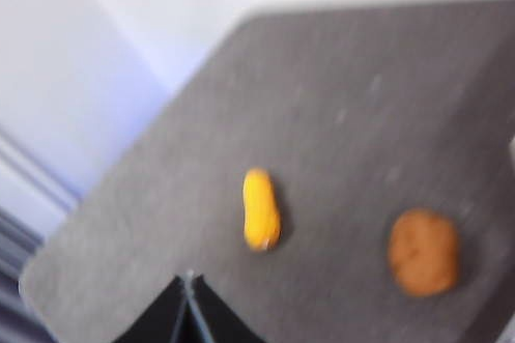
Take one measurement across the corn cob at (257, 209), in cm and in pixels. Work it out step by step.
True span ~ 4.5 cm
Edge pixels: (244, 210), (278, 209)
Apparent span = sqrt((278 - 244)**2 + (210 - 209)**2) = 34 px
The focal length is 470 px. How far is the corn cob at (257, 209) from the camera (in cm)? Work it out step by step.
Distance = focal length * true span / apparent span = 470 * 4.5 / 34 = 62.2 cm
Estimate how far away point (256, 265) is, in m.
0.598
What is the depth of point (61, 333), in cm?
72.0
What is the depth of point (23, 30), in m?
1.312
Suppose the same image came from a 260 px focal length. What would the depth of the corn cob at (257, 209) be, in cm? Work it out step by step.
Distance = focal length * true span / apparent span = 260 * 4.5 / 34 = 34.4 cm
